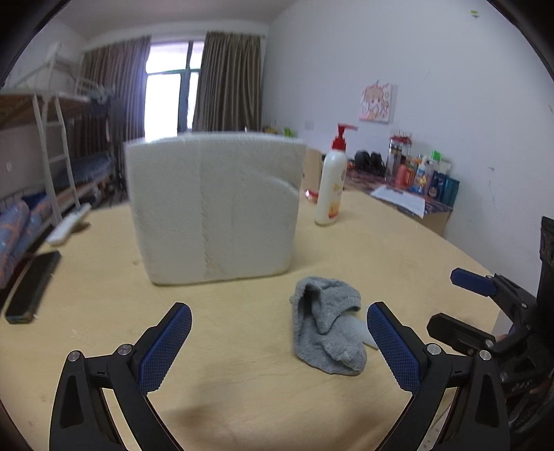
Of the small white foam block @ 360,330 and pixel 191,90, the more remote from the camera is pixel 191,90.
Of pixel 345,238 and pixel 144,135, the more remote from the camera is pixel 144,135.
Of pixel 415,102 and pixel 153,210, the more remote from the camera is pixel 415,102.
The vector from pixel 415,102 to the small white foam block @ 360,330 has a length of 4 ft.
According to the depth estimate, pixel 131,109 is 7 ft from the camera.
